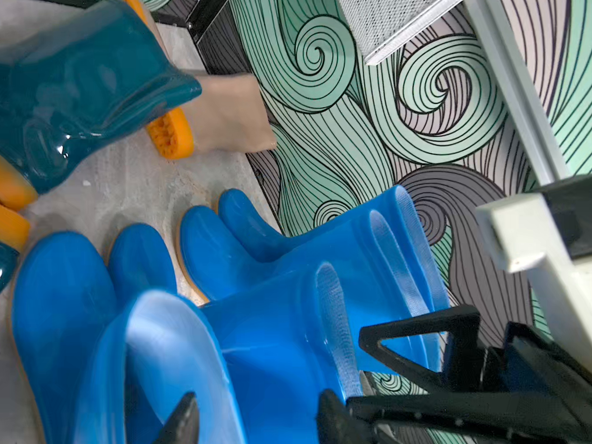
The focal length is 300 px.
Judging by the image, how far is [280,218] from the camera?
0.714 meters

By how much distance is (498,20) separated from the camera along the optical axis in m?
0.413

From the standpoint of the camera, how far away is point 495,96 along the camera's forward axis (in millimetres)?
463

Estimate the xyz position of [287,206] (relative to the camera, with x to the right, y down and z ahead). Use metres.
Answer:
(-0.023, -0.032, 0.696)

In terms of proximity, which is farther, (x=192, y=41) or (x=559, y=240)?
(x=192, y=41)

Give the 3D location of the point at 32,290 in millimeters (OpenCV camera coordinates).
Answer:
(-256, 63, 257)

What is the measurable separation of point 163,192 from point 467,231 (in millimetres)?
496

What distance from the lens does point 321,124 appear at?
0.597m

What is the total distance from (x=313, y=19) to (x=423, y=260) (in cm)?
43.0

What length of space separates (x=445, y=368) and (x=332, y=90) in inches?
18.74

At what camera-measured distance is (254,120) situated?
2.009 ft

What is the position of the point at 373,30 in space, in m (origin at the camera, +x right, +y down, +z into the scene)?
(0.098, -0.234, 0.412)

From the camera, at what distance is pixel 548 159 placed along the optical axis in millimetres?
432

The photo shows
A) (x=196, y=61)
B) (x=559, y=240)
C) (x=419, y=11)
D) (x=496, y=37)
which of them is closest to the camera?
(x=559, y=240)

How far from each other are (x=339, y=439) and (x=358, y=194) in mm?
553

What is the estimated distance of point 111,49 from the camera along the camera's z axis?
13.66 inches

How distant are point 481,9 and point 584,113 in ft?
0.578

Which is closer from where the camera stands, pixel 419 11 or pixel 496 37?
pixel 419 11

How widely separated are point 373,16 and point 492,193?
0.988 ft

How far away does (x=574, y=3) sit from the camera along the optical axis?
398 millimetres

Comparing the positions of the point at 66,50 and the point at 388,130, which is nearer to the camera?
the point at 66,50

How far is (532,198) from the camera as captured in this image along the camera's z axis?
0.478ft

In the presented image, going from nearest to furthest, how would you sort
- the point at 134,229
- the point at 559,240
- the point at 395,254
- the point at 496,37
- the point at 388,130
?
1. the point at 559,240
2. the point at 395,254
3. the point at 134,229
4. the point at 496,37
5. the point at 388,130
